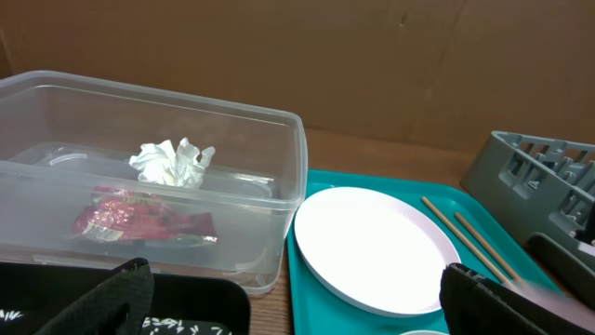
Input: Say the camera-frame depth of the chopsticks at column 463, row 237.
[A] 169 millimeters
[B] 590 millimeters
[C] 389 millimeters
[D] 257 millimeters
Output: [C] 389 millimeters
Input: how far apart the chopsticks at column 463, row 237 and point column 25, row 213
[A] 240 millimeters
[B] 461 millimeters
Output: [B] 461 millimeters
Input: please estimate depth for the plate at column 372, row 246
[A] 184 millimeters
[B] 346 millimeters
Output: [B] 346 millimeters
